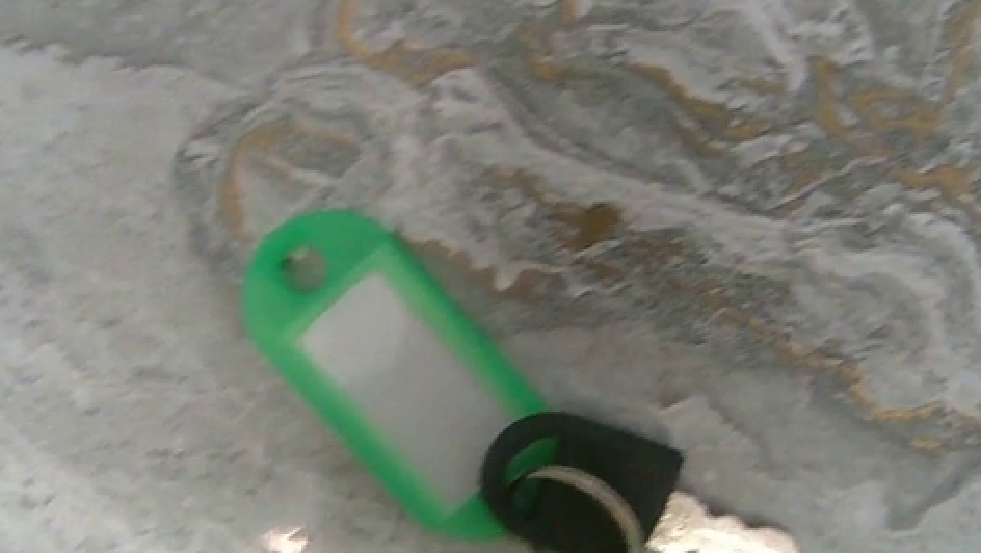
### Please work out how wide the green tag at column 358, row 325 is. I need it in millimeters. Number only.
22

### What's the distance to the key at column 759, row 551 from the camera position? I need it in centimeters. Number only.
10.1

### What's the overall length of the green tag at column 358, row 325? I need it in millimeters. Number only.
39

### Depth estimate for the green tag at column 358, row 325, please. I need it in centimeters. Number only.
10.4

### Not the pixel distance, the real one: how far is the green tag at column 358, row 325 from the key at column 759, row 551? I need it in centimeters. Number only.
5.8

